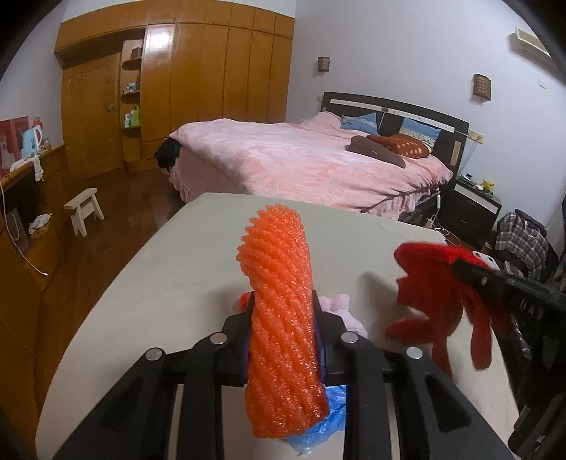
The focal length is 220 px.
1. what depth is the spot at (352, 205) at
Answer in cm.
Estimated at 68.0 cm.
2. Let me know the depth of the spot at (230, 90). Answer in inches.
It's about 96.7 in away.
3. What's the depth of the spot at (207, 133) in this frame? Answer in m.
I'd say 1.008 m.
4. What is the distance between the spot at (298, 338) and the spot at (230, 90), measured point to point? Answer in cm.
Straight line: 329.6 cm.
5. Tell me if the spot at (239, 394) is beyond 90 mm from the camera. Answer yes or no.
yes
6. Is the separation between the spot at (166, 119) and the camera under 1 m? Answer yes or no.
no
